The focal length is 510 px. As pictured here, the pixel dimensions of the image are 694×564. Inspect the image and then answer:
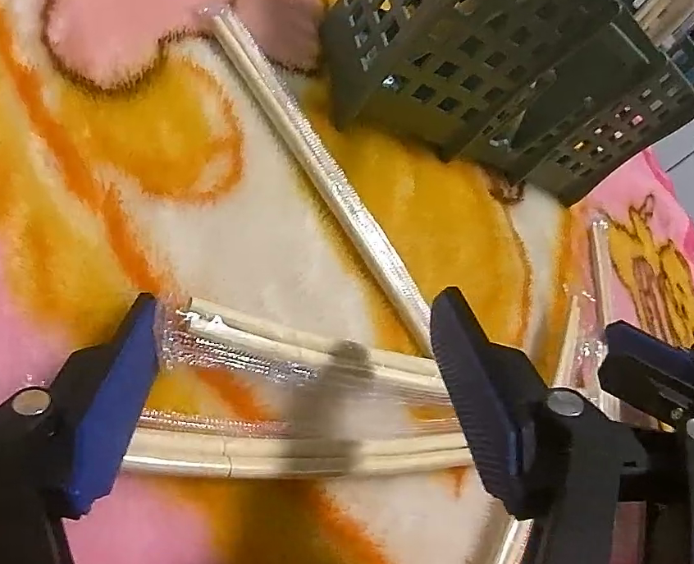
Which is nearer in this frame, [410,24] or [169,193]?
[169,193]

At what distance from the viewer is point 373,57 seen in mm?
179

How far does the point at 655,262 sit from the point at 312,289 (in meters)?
0.332

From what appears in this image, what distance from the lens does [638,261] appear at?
1.072 ft

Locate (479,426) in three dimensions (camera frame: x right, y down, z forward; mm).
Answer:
(25, 28, 91)

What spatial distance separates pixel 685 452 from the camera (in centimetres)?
6.8

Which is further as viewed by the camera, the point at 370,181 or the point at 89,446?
the point at 370,181

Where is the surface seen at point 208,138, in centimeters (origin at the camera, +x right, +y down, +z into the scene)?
(-4.3, -4.4, 15.0)

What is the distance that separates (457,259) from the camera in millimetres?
198

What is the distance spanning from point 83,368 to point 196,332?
1.57 inches

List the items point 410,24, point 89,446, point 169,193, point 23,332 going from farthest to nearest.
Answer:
point 410,24, point 169,193, point 23,332, point 89,446

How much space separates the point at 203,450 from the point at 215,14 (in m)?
0.157

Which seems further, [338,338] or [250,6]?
[250,6]

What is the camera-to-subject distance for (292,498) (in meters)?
0.123

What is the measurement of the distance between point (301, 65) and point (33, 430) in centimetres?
17.0

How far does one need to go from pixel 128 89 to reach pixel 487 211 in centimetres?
16.1

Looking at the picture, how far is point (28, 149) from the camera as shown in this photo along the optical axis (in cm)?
11.2

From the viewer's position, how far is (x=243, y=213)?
147mm

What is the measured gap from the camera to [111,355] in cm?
9.0

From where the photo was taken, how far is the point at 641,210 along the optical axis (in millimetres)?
378

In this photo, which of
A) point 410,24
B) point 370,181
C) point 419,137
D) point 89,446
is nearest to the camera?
point 89,446

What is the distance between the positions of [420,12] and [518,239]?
12.0cm

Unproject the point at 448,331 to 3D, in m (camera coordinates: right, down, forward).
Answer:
(0.022, 0.011, 0.111)
